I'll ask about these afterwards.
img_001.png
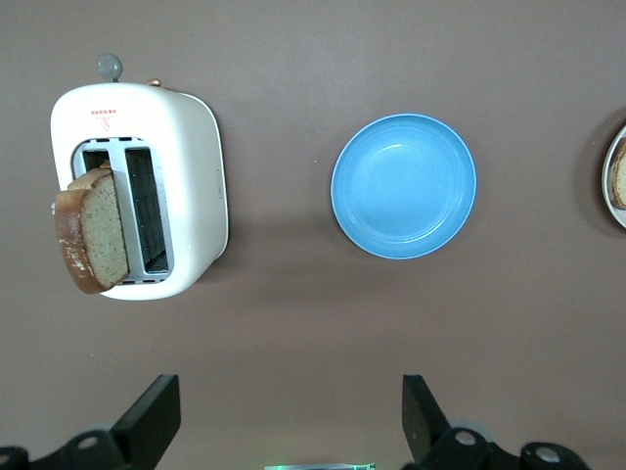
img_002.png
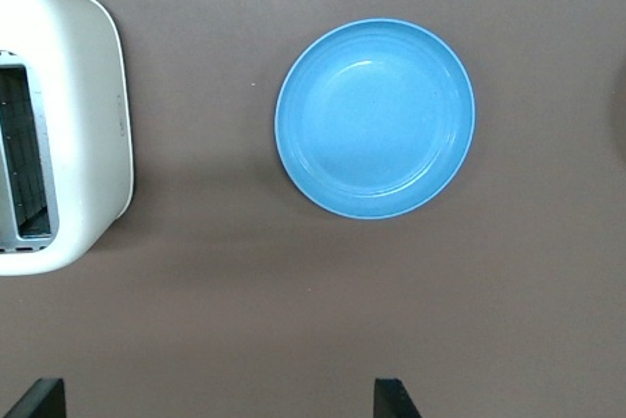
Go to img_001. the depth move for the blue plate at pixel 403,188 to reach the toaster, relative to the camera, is closer
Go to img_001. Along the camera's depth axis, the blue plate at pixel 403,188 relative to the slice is farther.
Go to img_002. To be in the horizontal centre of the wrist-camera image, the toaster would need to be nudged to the right.
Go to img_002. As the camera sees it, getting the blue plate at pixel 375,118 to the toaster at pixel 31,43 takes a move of 27.8 centimetres to the left, 2.8 centimetres up and 17.0 centimetres back.
